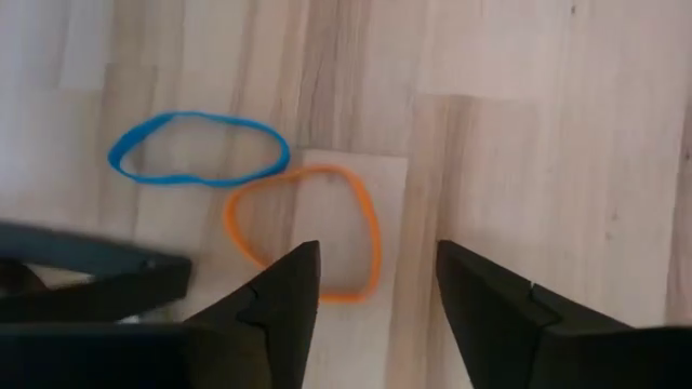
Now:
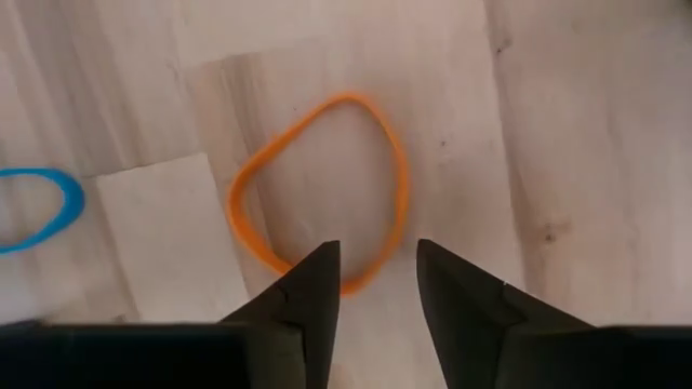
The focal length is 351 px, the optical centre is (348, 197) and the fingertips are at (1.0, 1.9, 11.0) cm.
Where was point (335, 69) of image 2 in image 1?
[543, 132]
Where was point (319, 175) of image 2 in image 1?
[497, 211]
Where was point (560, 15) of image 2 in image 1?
out of view
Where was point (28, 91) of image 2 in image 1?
[286, 67]
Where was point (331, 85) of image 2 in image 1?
[534, 144]
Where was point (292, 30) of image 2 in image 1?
[516, 91]
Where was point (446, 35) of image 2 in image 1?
[642, 129]
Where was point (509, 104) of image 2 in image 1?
[685, 204]
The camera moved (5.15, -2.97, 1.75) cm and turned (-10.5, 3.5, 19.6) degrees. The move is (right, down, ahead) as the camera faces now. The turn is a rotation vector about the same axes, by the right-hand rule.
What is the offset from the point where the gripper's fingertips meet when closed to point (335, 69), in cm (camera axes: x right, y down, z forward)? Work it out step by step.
In image 1: (543, 132)
Lens distortion: small
Without the rotation = (543, 132) rotated by (10.5, -3.5, -19.6) degrees = (483, 4)
Shift in x = 483 − 335 = 148 px
Pixels from centre = 483 − 348 = 135 px
Depth = (focal length × move right − pixels from centre × move ahead) / shift = (351 × 5.15 − 135 × 1.75) / 148 = (1807.65 − 236.25) / 148 = 1571.4 / 148 = 10.6 cm
Right of the camera = (x − centre x) × depth / focal length = (335 − 348) × 10.6 / 351 = -0.4 cm
Down from the camera = (y − centre y) × depth / focal length = (69 − 197) × 10.6 / 351 = -3.9 cm
Offset = (right, down, depth) − fingertips = (-0.4, -3.9, 10.6) − (1.0, 1.9, 11.0) = (-1.4, -5.8, -0.4) cm
Between the fingers? no
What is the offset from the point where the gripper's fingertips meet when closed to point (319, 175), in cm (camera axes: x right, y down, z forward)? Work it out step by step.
In image 1: (497, 211)
Lens distortion: small
Without the rotation = (497, 211) rotated by (10.5, -3.5, -19.6) degrees = (461, 101)
Shift in x = 461 − 319 = 142 px
Pixels from centre = 461 − 348 = 113 px
Depth = (focal length × move right − pixels from centre × move ahead) / shift = (351 × 5.15 − 113 × 1.75) / 142 = (1807.65 − 197.75) / 142 = 1609.9 / 142 = 11.3 cm
Right of the camera = (x − centre x) × depth / focal length = (319 − 348) × 11.3 / 351 = -0.9 cm
Down from the camera = (y − centre y) × depth / focal length = (175 − 197) × 11.3 / 351 = -0.7 cm
Offset = (right, down, depth) − fingertips = (-0.9, -0.7, 11.3) − (1.0, 1.9, 11.0) = (-1.9, -2.6, 0.3) cm
Between the fingers? no
